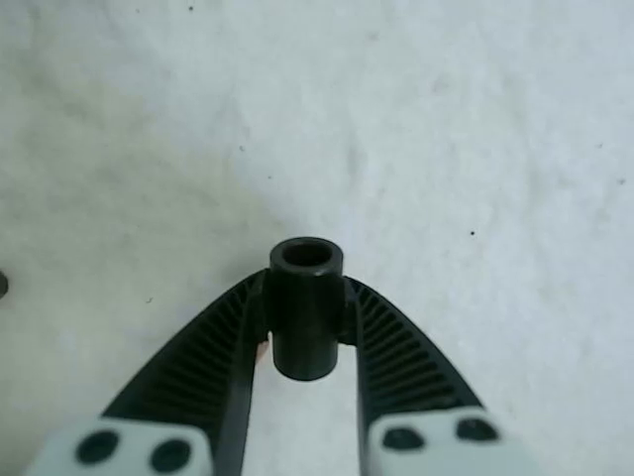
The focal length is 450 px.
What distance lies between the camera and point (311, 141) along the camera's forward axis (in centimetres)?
14.1

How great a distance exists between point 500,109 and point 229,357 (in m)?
0.111

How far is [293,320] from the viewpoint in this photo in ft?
0.391

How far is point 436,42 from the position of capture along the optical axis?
0.139 m

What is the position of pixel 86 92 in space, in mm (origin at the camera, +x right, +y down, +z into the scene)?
(-73, -44, 135)

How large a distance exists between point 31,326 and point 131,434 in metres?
0.094

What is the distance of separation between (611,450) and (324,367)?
12.0 cm

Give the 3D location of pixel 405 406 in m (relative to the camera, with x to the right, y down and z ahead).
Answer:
(0.015, 0.032, 0.085)

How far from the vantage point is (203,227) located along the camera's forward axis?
0.469 ft

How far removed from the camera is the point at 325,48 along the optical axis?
0.449 ft

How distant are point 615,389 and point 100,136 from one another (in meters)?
0.194

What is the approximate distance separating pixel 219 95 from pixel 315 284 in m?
0.067

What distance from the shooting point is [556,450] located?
0.163 metres

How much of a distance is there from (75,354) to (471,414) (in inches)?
4.99

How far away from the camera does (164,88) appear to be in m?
0.136

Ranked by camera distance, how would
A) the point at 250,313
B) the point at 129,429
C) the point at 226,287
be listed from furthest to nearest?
the point at 226,287
the point at 250,313
the point at 129,429

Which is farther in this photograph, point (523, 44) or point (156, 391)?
point (523, 44)

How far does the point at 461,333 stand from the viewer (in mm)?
154

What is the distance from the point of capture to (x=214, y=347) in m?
0.100

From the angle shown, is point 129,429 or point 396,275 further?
point 396,275

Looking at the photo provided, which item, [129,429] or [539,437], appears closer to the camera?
[129,429]

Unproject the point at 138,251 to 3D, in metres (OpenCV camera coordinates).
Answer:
(-0.061, 0.004, 0.143)

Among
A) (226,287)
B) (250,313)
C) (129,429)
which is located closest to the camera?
(129,429)
